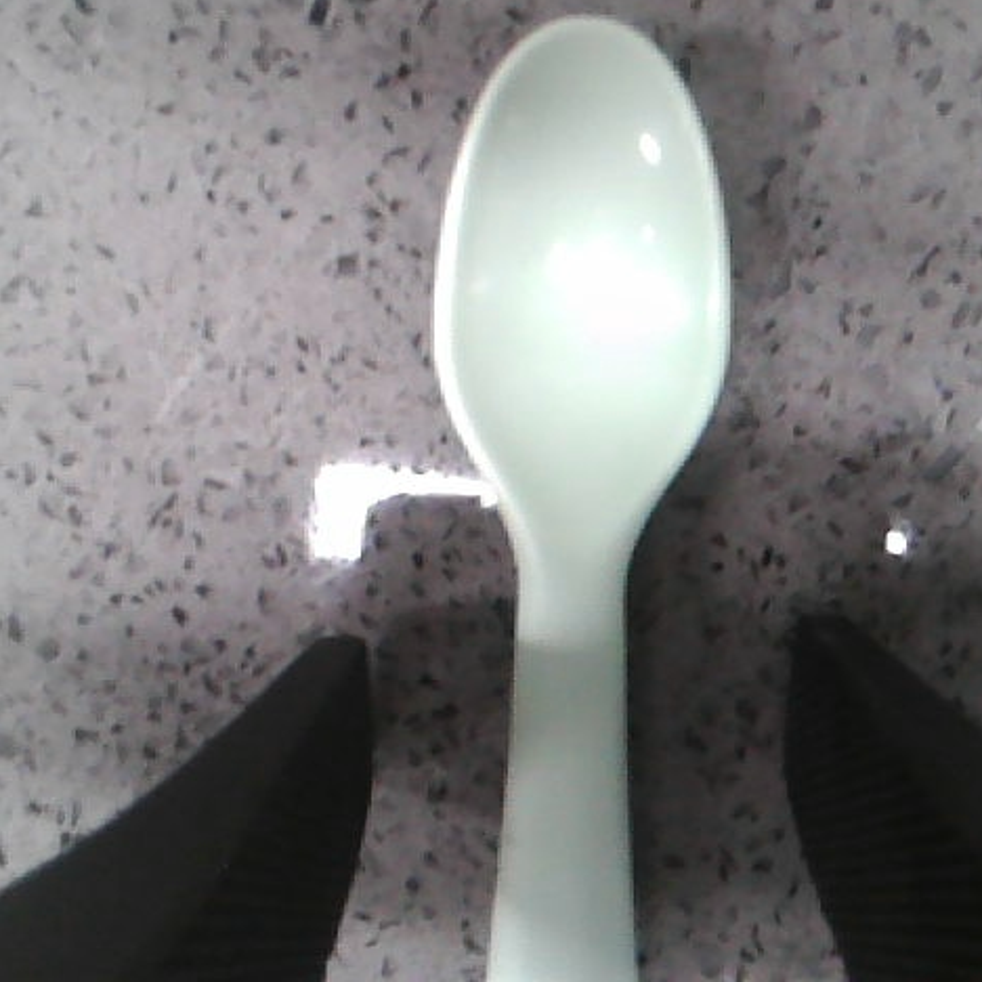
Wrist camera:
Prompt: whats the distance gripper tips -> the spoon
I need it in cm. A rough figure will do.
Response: about 5 centimetres

